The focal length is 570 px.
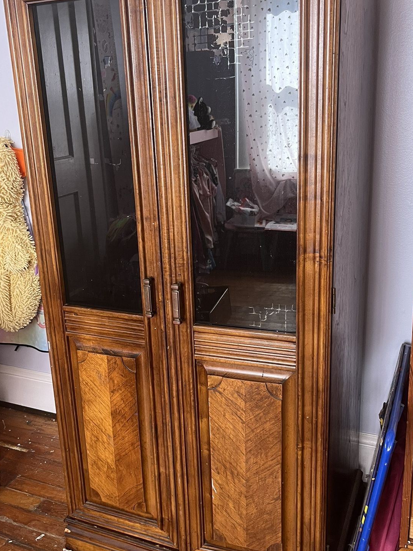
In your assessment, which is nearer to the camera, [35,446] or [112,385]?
[112,385]

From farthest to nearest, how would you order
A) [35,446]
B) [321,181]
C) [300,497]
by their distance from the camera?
[35,446] > [300,497] > [321,181]

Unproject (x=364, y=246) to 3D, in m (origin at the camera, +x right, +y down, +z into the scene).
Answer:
(0.53, -0.10, 1.94)

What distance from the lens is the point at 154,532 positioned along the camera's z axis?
184 cm

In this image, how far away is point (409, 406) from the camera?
168 cm

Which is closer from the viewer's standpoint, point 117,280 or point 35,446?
point 117,280

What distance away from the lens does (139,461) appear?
1790mm

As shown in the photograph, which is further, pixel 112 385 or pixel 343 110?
pixel 112 385

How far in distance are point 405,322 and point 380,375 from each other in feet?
0.75

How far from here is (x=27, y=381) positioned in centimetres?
286

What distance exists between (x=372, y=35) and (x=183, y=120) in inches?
28.1

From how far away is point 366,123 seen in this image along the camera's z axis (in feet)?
5.81

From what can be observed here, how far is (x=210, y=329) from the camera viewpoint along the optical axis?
1.55 metres

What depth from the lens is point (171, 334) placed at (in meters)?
1.60

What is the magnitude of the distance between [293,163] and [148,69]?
0.43 metres

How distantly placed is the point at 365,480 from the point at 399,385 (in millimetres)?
580

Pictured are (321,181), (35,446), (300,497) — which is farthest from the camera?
(35,446)

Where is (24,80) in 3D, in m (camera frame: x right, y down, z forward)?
(-0.50, -0.54, 1.58)

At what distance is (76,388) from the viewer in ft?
5.99

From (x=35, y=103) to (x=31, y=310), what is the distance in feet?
4.00

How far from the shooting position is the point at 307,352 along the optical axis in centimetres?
145

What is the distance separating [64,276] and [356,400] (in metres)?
1.10

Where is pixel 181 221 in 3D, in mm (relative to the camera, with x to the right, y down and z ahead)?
(-66, -140, 1493)
